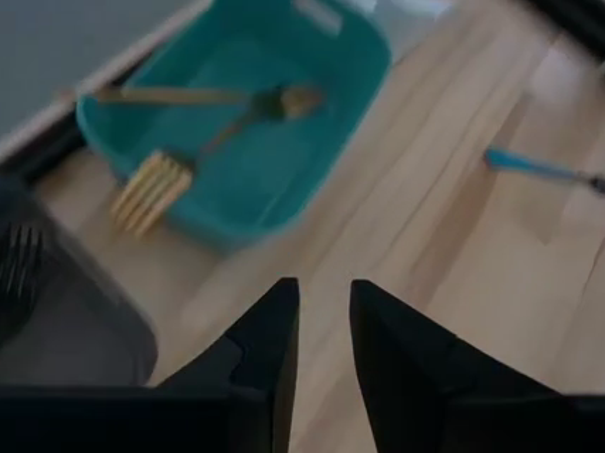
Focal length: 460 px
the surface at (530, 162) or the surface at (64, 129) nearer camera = The surface at (64, 129)
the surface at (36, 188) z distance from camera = 30.8 cm
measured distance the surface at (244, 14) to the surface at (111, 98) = 14.6 cm
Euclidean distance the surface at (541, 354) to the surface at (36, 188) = 40.3 cm
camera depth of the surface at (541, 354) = 37.3 cm
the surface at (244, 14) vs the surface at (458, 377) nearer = The surface at (458, 377)
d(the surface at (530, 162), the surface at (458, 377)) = 43.6 cm
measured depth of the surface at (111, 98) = 28.2 cm
